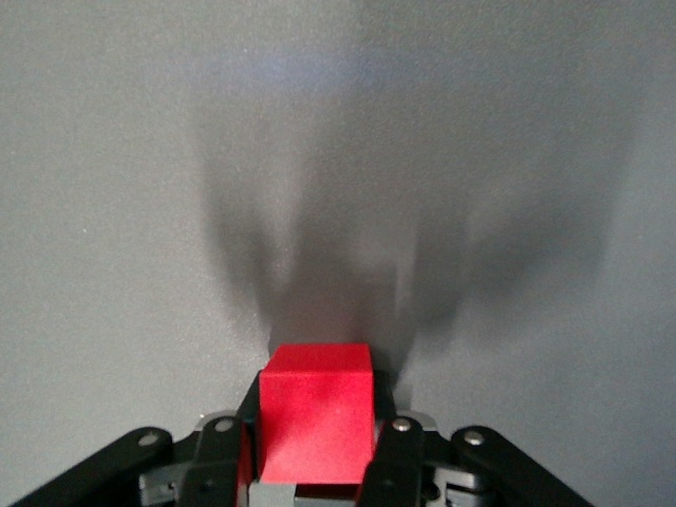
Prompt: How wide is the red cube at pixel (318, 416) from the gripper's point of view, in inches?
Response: 1.4

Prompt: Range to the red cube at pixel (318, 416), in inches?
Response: 5.0

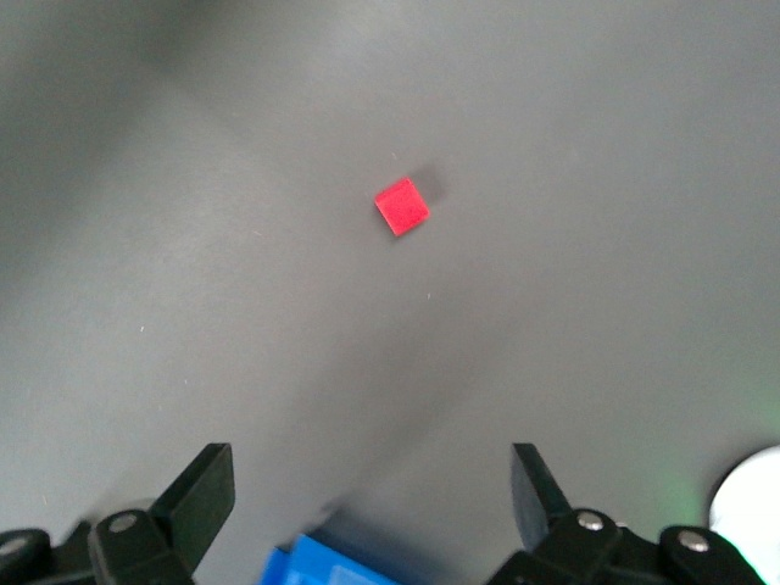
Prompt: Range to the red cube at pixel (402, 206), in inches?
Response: 17.2

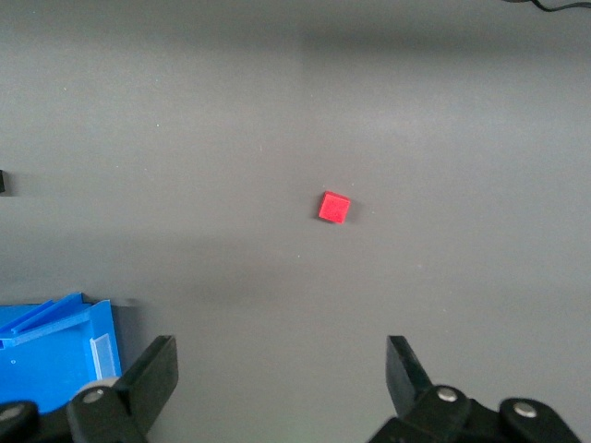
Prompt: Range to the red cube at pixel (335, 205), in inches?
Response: 21.1

